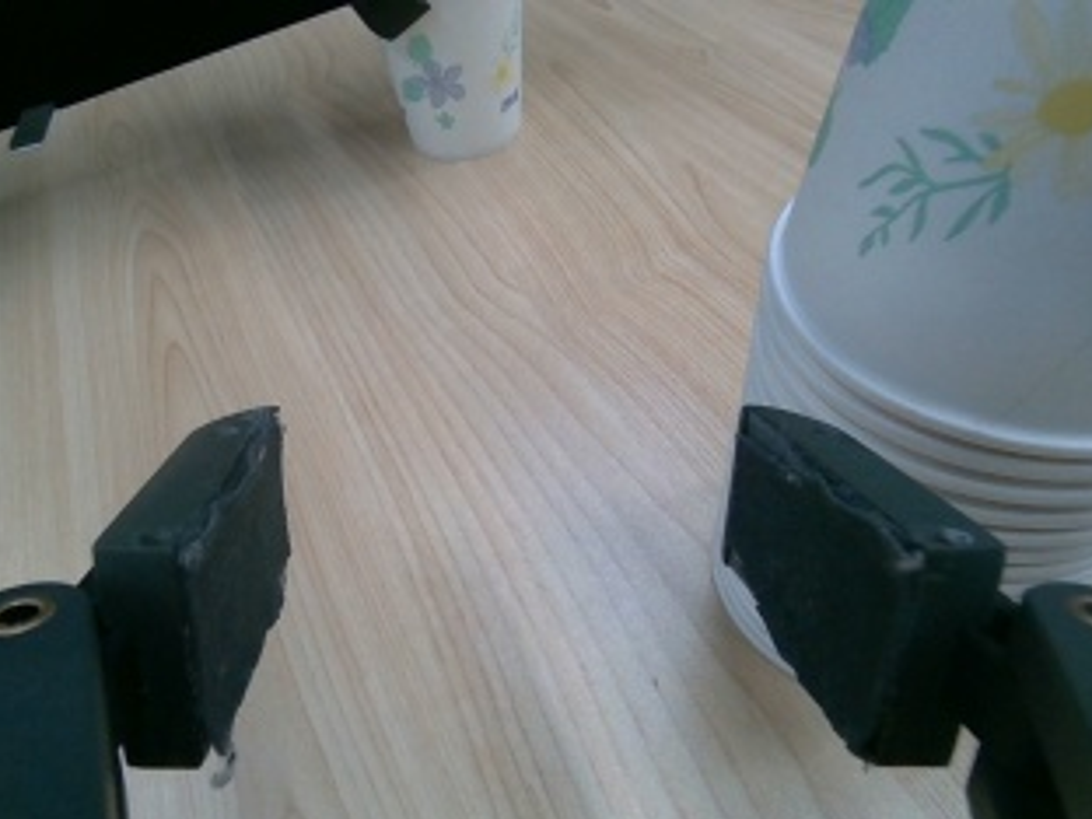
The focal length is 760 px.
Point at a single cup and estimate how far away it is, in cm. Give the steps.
Pixel: (460, 68)
Edge pixels: (393, 80), (523, 80)
Size in pixels = 523 - 393 = 130 px
Real size ~ 5.7 cm
Distance from the camera = focal length * real size / size in pixels = 760 * 5.7 / 130 = 33.3 cm
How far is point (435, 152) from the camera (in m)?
0.352
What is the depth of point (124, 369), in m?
0.299
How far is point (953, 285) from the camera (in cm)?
9.5
